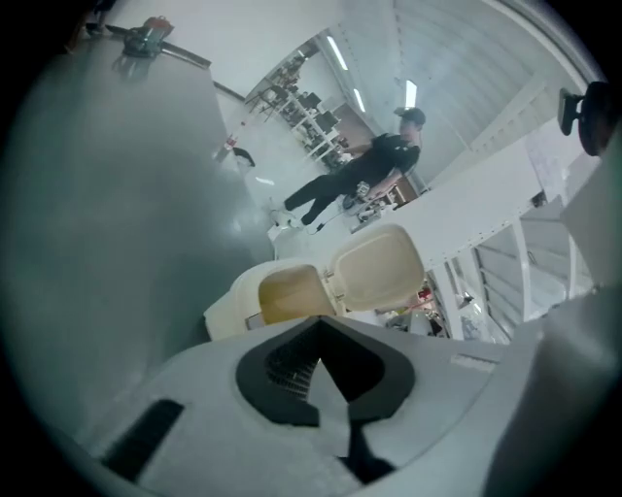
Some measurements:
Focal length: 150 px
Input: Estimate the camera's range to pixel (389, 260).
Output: 33.7 centimetres.
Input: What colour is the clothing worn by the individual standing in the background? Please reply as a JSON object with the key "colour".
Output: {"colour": "black"}
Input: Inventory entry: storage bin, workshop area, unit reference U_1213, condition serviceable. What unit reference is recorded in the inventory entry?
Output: The recorded unit reference is U_1213.
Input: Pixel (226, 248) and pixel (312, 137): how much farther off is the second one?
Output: 330.8 centimetres.
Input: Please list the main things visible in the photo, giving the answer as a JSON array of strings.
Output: ["person", "open container with a hinged lid", "gripper", "ceiling lights", "cluttered shelving or workbenches", "large smooth grey surface"]
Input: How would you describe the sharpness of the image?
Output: Soft and somewhat blurry.
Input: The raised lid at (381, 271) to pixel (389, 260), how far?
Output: 3.4 centimetres.
